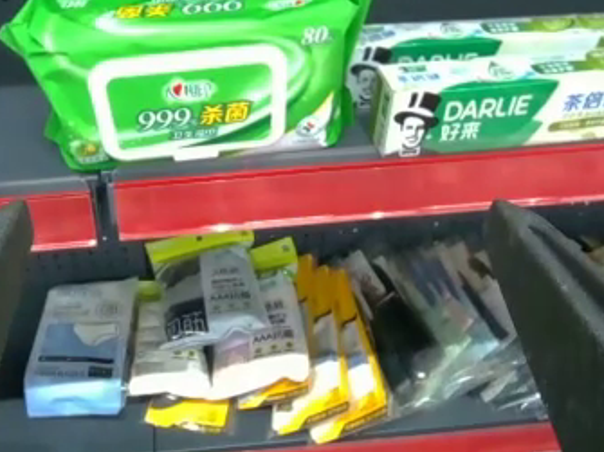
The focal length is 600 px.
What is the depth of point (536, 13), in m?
0.563
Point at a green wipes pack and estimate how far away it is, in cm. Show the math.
Location: (188, 69)
Opposite edges: (39, 82), (350, 55)
Size in pixels = √((350 − 39)² + (82 − 55)²) = 312 px
Physical size ≈ 18.2 cm
Depth = focal length × physical size / size in pixels = 600 × 18.2 / 312 = 35.0 cm
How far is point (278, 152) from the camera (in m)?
0.401
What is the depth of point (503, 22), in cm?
43.9
